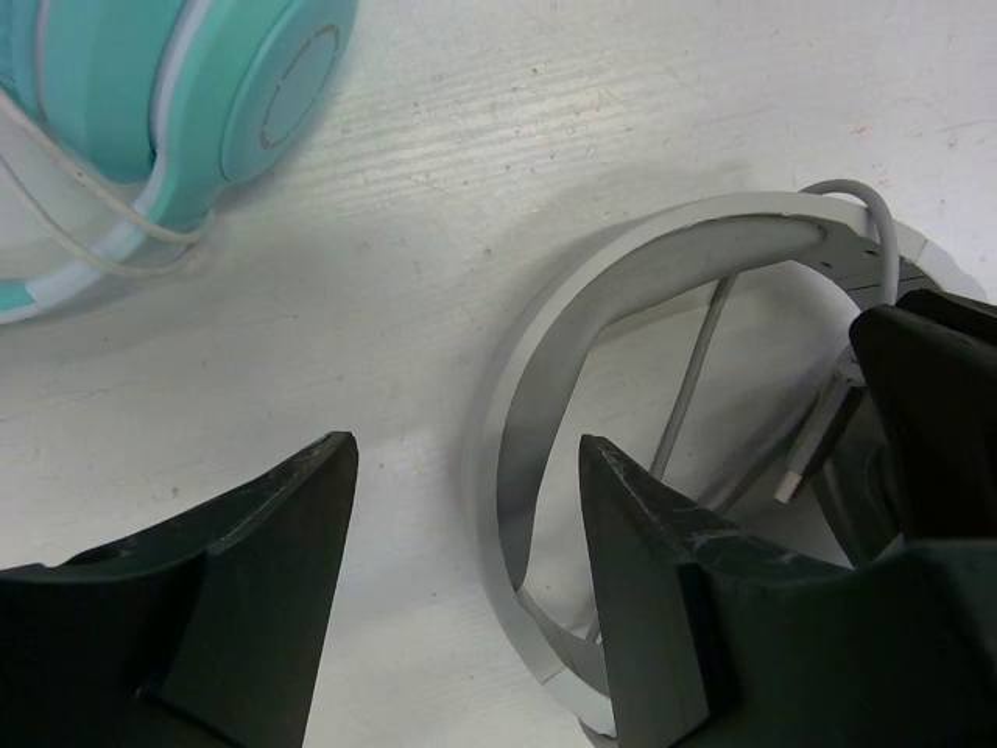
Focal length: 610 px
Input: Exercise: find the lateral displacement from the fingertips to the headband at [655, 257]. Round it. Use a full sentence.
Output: To be in line with the headband at [655, 257], the fingertips should slide 5 cm right.
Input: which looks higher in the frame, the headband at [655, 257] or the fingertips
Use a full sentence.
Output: The headband at [655, 257] is higher in the frame.
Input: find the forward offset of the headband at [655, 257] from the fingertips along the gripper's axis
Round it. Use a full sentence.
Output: Only counting the approach direction, the headband at [655, 257] is forward of the fingertip plane by 6 cm.
